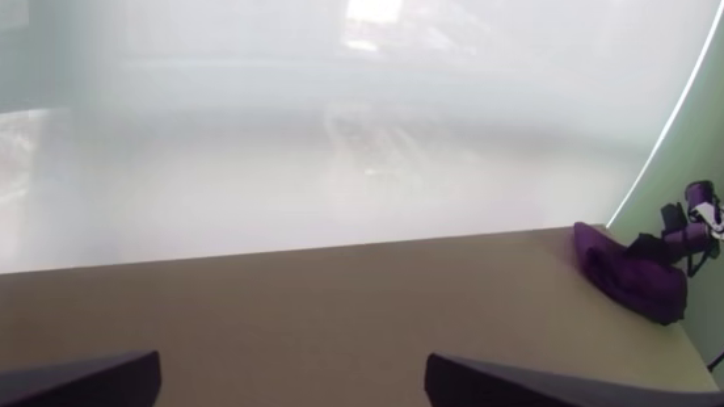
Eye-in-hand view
**Question:** what depth is the point at column 97, row 273 at
In centimeters, please. Spell it out.
**Answer:** Fifty-two centimetres.

**Question:** What's the z-distance of the point at column 547, row 166 from the camera (centimeters)? Spell it out.
**Answer:** Ninety-five centimetres.

**Question:** Tell me if the point at column 84, row 88 is nearer to the camera than 22 centimetres. Return a boolean.
**Answer:** False

**Question:** What is the true 3D distance from the point at column 547, row 166 to the point at column 5, row 348 (centimeters)? Spell it out.
**Answer:** One hundred three centimetres.

**Question:** Which has the larger depth value, the point at column 569, row 159 or the point at column 5, row 348?
**Answer:** The point at column 569, row 159.

**Question:** From the camera, how far is the point at column 660, row 355 (centimeters)? Spell it out.
**Answer:** Sixty-eight centimetres.

**Question:** What's the distance from my viewpoint to the point at column 251, row 223 (centimeters)? Spell it out.
**Answer:** Seventy-five centimetres.

**Question:** how far between the point at column 251, row 223 and the point at column 97, row 273
In centimeters, please. Spell it out.
**Answer:** Twenty-nine centimetres.

